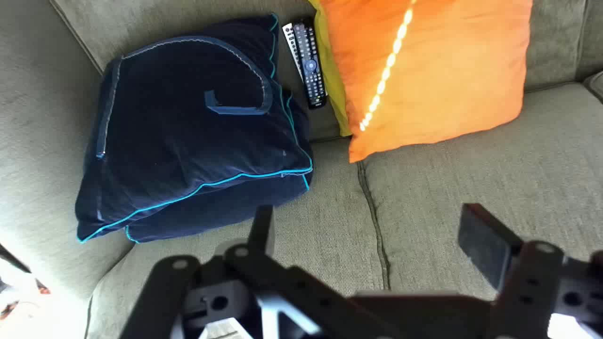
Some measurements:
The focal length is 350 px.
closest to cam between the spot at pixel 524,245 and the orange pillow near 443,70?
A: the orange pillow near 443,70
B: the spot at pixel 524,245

B: the spot at pixel 524,245

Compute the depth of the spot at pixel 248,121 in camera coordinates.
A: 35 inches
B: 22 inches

B: 22 inches

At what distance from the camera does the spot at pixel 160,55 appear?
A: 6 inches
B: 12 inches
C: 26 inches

C: 26 inches

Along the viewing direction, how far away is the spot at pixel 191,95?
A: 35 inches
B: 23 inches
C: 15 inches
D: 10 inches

B: 23 inches

